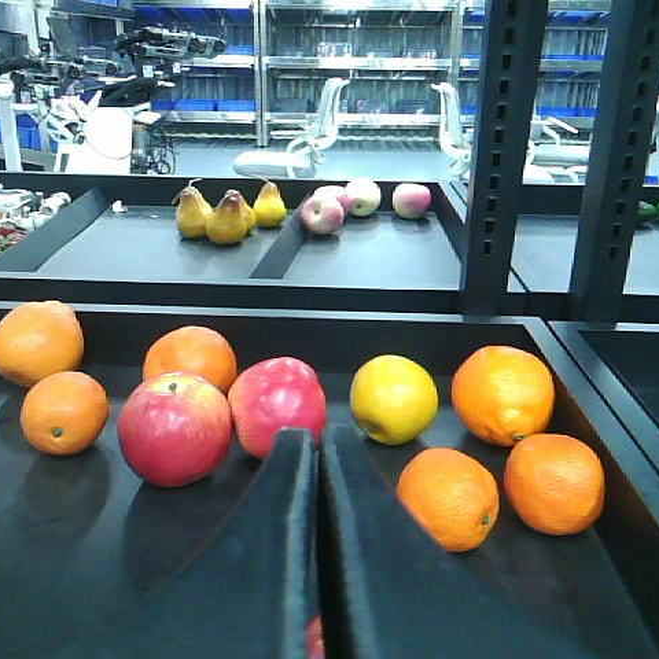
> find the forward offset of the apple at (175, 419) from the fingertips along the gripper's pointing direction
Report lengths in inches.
roughly 15.0 inches
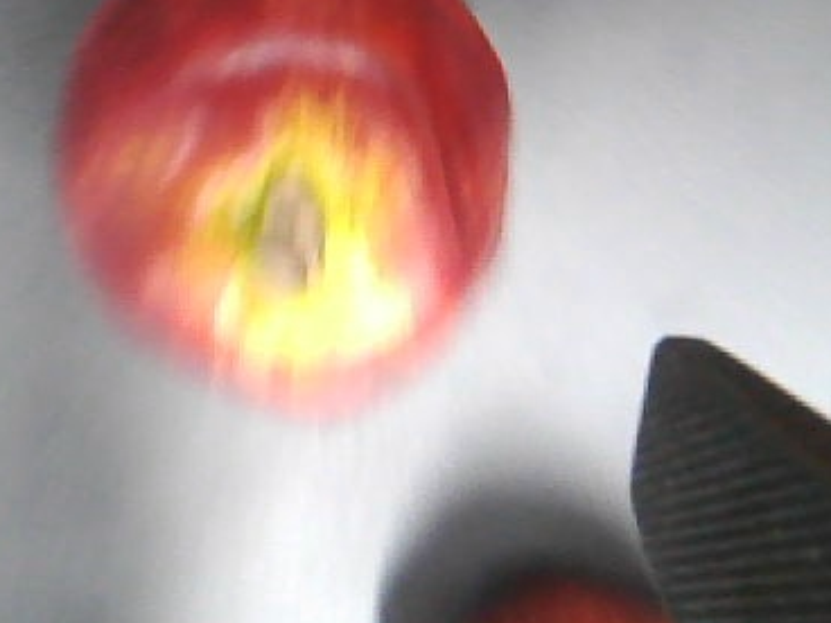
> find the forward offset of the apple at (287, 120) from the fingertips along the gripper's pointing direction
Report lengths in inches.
roughly 1.2 inches
